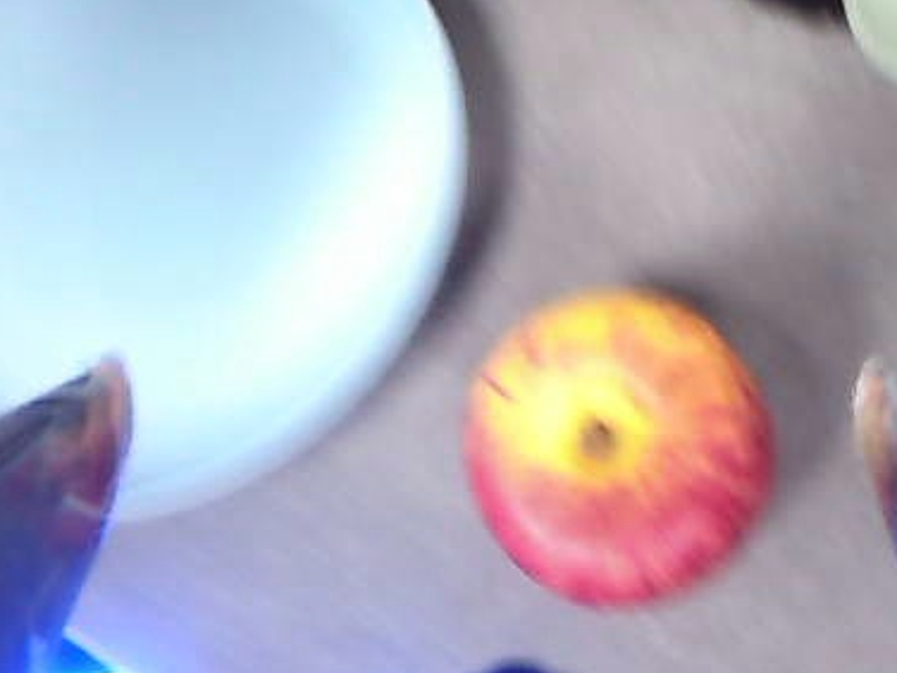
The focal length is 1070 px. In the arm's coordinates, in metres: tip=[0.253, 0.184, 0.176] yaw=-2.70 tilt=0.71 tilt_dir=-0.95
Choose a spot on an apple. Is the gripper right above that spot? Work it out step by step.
Apple: at (623, 440)
Spot straight below the gripper: (568, 457)
Gap right in the image ~ 0.012 m
Gap up in the image ~ 0.004 m
Image right, in the arm's axes = (cos(yaw), sin(yaw)) = (cos(-2.70), sin(-2.70)) = (-0.904, -0.427)
Image up, in the arm's axes = (-sin(yaw), cos(yaw)) = (0.427, -0.904)
Move = gap right * image right + gap up * image up = 0.012 * (-0.904, -0.427) + 0.004 * (0.427, -0.904) = (-0.009, -0.009) m
Goal = tip + move = (0.253, 0.184) + (-0.009, -0.009) = (0.244, 0.175) m
Length of the move = sqrt((-0.009)**2 + (-0.009)**2) = 0.013 m
Lined up (within 0.02 m)? 0.013 < 0.02, so yes
